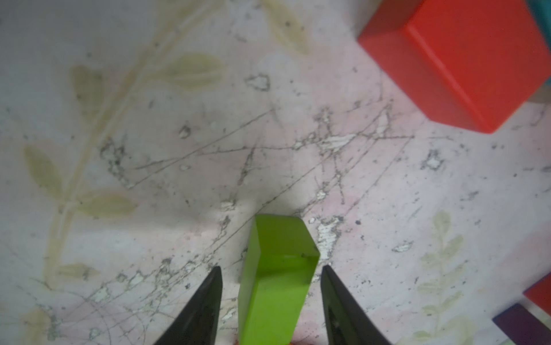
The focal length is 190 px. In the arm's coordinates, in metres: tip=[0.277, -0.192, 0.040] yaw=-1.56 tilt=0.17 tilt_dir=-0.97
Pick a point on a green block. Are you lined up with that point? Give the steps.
Green block: pixel (282, 258)
Spot straight below the gripper: (272, 278)
Offset right in the picture ≈ 0.004 m
Offset up in the picture ≈ 0.014 m
Picture right, in the arm's axes = (cos(yaw), sin(yaw)) = (cos(-1.56), sin(-1.56)) = (0.011, -1.000)
Picture up, in the arm's axes = (-sin(yaw), cos(yaw)) = (1.000, 0.011)
Move = offset right * picture right + offset up * picture up = 0.004 * (0.011, -1.000) + 0.014 * (1.000, 0.011) = (0.014, -0.004) m
Goal = tip + move = (0.277, -0.192) + (0.014, -0.004) = (0.291, -0.196) m
Distance to move = sqrt(0.014^2 + (-0.004)^2) = 0.015 m
Lined up (within 0.02 m)? 0.015 < 0.02, so yes
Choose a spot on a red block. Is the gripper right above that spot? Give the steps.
Red block: pixel (463, 54)
Spot straight below the gripper: (272, 278)
Offset right in the picture ≈ 0.063 m
Offset up in the picture ≈ 0.091 m
Picture right, in the arm's axes = (cos(yaw), sin(yaw)) = (cos(-1.56), sin(-1.56)) = (0.011, -1.000)
Picture up, in the arm's axes = (-sin(yaw), cos(yaw)) = (1.000, 0.011)
Move = offset right * picture right + offset up * picture up = 0.063 * (0.011, -1.000) + 0.091 * (1.000, 0.011) = (0.092, -0.062) m
Goal = tip + move = (0.277, -0.192) + (0.092, -0.062) = (0.369, -0.254) m
Distance to move = sqrt(0.092^2 + (-0.062)^2) = 0.111 m
Lined up (within 0.02 m)? 0.111 >= 0.02, so no
